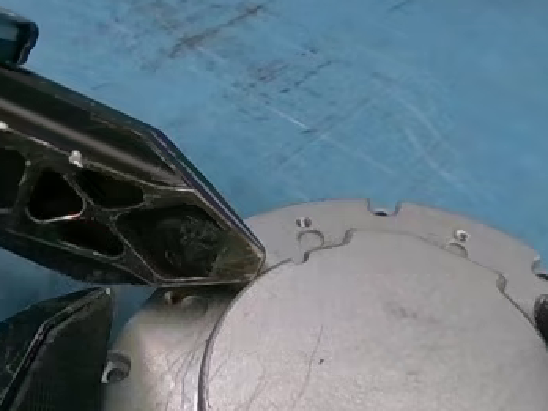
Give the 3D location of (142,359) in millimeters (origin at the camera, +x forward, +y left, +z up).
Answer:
(94, 20, -24)

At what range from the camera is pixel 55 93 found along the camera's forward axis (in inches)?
3.88

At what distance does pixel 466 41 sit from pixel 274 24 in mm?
81

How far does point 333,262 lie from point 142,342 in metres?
0.03

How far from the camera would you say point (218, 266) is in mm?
104

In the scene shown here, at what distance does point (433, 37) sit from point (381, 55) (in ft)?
0.09

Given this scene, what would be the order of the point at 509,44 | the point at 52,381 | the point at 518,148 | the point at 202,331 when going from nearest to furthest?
the point at 52,381 → the point at 202,331 → the point at 518,148 → the point at 509,44

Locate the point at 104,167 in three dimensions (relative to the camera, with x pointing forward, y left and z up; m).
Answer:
(0.095, 0.026, 0.006)

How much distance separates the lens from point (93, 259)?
0.10 m

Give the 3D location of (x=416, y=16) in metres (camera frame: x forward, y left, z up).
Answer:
(0.278, -0.061, 0.081)

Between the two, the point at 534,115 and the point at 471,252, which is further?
the point at 534,115

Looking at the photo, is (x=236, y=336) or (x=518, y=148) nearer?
(x=236, y=336)

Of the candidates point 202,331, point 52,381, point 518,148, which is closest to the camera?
point 52,381

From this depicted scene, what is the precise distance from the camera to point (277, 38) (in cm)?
26.8

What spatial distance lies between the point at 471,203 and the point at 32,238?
0.14m

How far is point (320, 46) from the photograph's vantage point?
10.30 inches

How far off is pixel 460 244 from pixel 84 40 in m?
0.21

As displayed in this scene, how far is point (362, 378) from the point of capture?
85mm

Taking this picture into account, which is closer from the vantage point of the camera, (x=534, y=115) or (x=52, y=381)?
(x=52, y=381)

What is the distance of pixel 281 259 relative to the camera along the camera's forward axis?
0.352 ft

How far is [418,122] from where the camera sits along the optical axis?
0.22 metres

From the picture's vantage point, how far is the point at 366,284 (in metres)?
0.10

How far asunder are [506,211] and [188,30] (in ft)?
0.52
